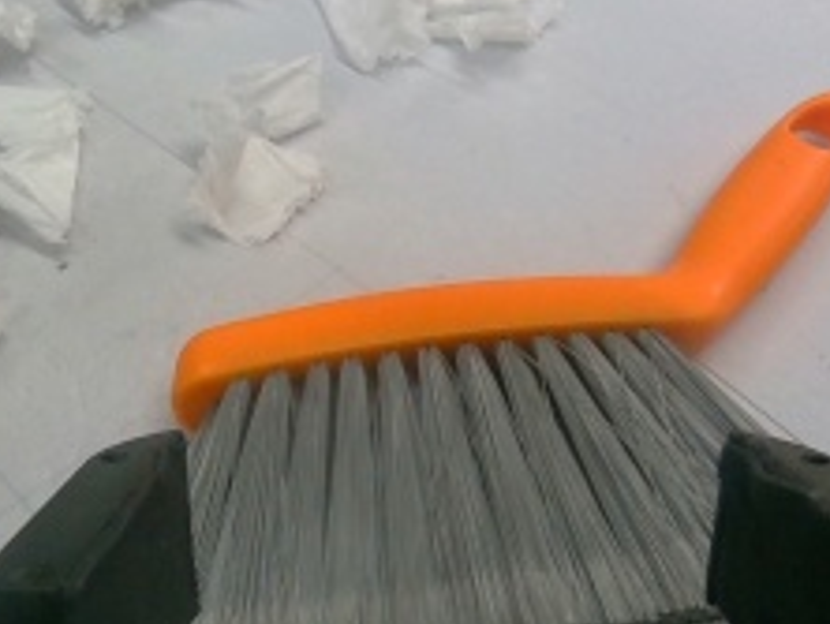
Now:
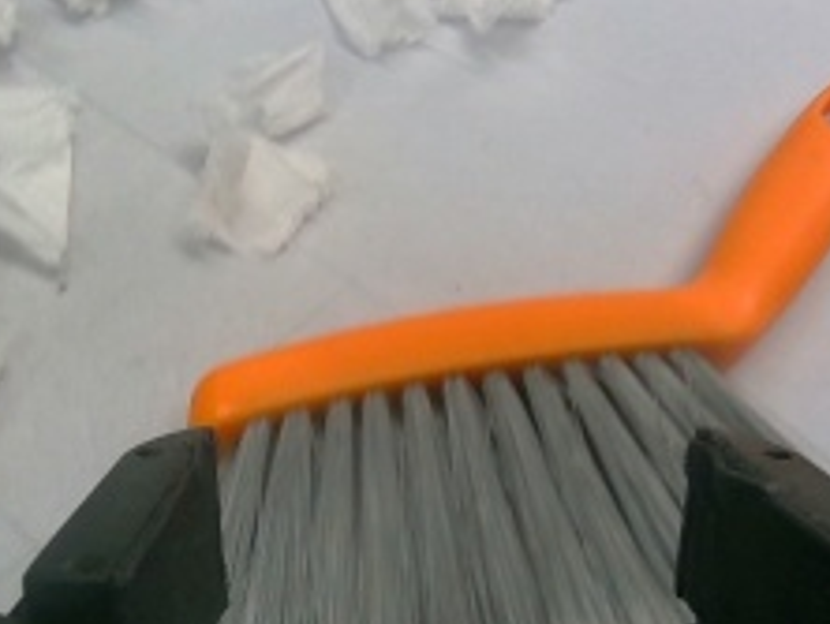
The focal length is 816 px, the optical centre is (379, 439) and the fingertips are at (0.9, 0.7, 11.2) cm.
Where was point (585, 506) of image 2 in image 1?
[549, 466]
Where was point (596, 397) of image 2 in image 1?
[564, 370]
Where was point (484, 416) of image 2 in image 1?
[455, 383]
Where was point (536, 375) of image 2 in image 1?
[507, 348]
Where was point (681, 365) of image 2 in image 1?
[646, 345]
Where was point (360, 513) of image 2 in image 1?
[332, 466]
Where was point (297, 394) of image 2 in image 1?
[279, 357]
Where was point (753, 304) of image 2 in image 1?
[721, 293]
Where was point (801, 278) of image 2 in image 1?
[768, 272]
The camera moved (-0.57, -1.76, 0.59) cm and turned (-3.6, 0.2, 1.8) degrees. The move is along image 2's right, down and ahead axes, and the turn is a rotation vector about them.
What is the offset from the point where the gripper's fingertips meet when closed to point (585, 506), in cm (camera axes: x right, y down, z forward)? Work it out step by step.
In image 1: (549, 466)
Lens distortion: small
Corrected for the turn = (549, 466) rotated by (3.6, -0.2, -1.8) degrees = (546, 409)
Disparity in y = 409 − 506 = -97 px
Pixels from centre = 409 − 439 = -30 px
Depth = (focal length × move down − pixels from centre × move ahead) ÷ disparity = (816 × (-1.76) − (-30) × 0.59) ÷ (-97) = (-1436.16 − (-17.7)) ÷ (-97) = -1418.46 ÷ (-97) = 14.6 cm
Right of the camera = (x − centre x) × depth ÷ focal length = (585 − 379) × 14.6 ÷ 816 = 3.7 cm
Down from the camera = (y − centre y) × depth ÷ focal length = (506 − 439) × 14.6 ÷ 816 = 1.2 cm
Offset = (right, down, depth) − fingertips = (3.7, 1.2, 14.6) − (0.9, 0.7, 11.2) = (2.8, 0.5, 3.4) cm
Would the fingertips close on that exact spot? no
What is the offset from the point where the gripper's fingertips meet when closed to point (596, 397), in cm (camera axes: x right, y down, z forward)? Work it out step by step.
In image 1: (564, 370)
Lens distortion: small
Corrected for the turn = (564, 370) rotated by (3.6, -0.2, -1.8) degrees = (559, 312)
Disparity in y = 312 − 397 = -85 px
Pixels from centre = 312 − 439 = -127 px
Depth = (focal length × move down − pixels from centre × move ahead) ÷ disparity = (816 × (-1.76) − (-127) × 0.59) ÷ (-85) = (-1436.16 − (-74.93)) ÷ (-85) = -1361.23 ÷ (-85) = 16.0 cm
Right of the camera = (x − centre x) × depth ÷ focal length = (596 − 379) × 16.0 ÷ 816 = 4.3 cm
Down from the camera = (y − centre y) × depth ÷ focal length = (397 − 439) × 16.0 ÷ 816 = -0.8 cm
Offset = (right, down, depth) − fingertips = (4.3, -0.8, 16.0) − (0.9, 0.7, 11.2) = (3.4, -1.5, 4.8) cm
Would the fingertips close on that exact spot? no
